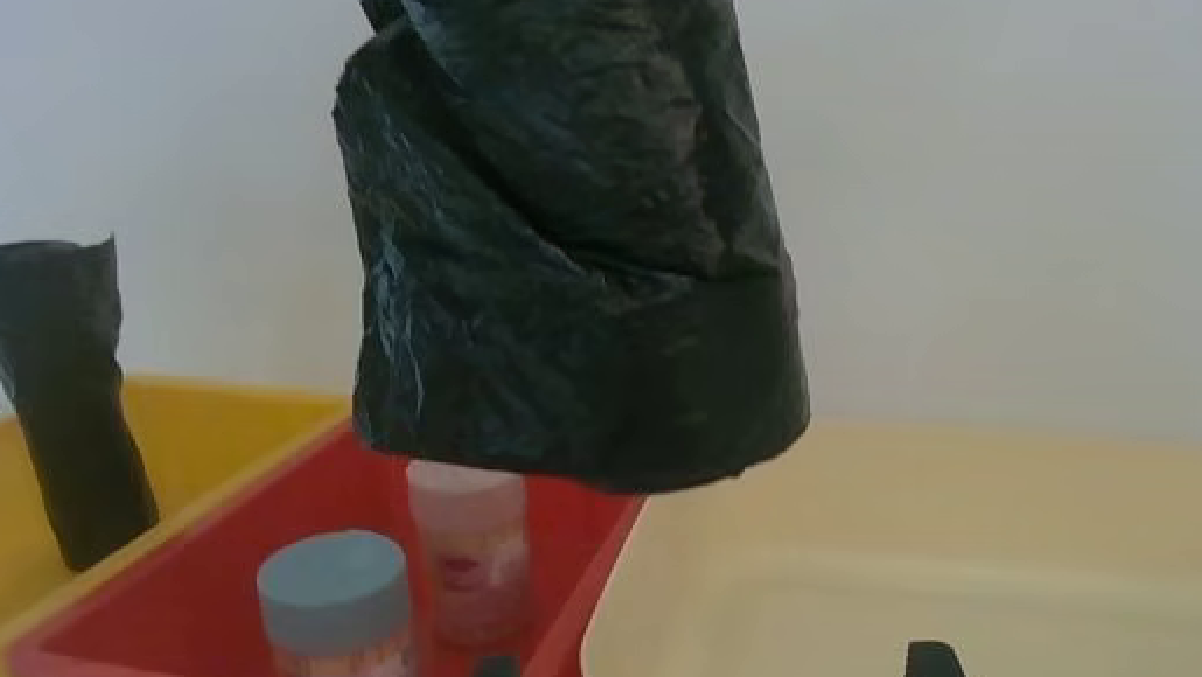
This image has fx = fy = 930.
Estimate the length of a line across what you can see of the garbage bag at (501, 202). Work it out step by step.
True size ~ 5.8 cm
Edges: (352, 213), (769, 183)
Apparent size = sqrt((769 - 352)**2 + (213 - 183)**2) = 418 px
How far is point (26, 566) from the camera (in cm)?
46.9
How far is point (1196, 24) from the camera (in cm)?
41.9
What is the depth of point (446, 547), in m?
0.388
